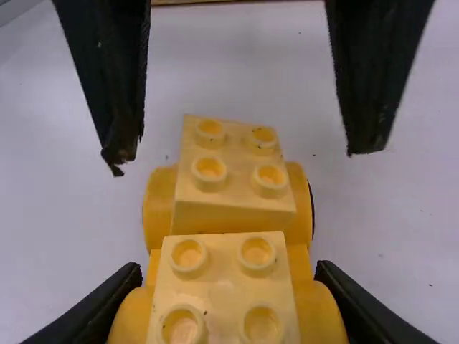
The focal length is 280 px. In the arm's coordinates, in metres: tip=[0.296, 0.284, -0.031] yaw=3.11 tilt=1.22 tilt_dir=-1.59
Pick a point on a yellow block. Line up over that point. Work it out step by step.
Yellow block: at (224, 290)
Going straight down, the gripper lands at: (232, 278)
Offset right in the picture ≈ -0.001 m
Offset up in the picture ≈ -0.015 m
Picture right, in the arm's axes = (cos(yaw), sin(yaw)) = (cos(3.11), sin(3.11)) = (-1.000, 0.032)
Picture up, in the arm's axes = (-sin(yaw), cos(yaw)) = (-0.032, -1.000)
Move = offset right · picture right + offset up · picture up = -0.001 · (-1.000, 0.032) + (-0.015) · (-0.032, -1.000) = (0.001, 0.015) m
Goal = tip + move = (0.296, 0.284) + (0.001, 0.015) = (0.297, 0.299) m
Distance to move = √(0.001² + 0.015²) = 0.015 m
Lined up already (within 0.02 m)? 0.015 < 0.02, so yes
